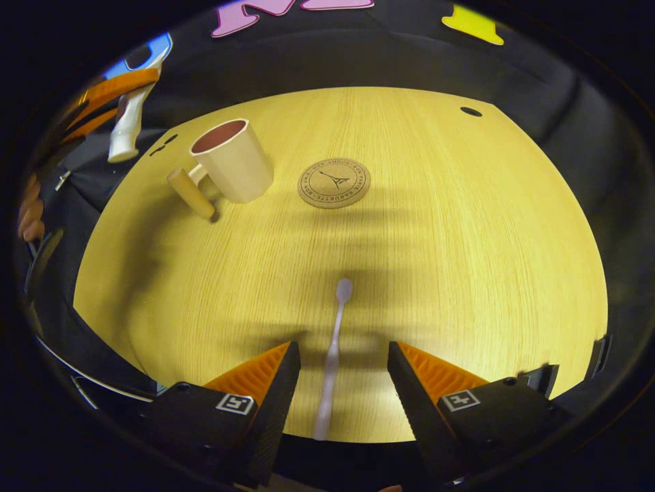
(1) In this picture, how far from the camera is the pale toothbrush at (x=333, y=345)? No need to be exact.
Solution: 7 inches
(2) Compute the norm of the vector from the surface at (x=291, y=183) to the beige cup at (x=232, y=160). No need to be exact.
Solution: 3 inches
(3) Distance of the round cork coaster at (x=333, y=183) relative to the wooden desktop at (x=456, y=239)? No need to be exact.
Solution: 6 inches
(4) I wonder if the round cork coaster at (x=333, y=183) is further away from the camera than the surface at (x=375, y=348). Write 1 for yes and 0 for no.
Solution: 1
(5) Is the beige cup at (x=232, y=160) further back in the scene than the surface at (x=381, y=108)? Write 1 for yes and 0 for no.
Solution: 0
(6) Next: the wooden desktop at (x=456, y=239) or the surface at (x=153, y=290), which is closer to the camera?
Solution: the wooden desktop at (x=456, y=239)
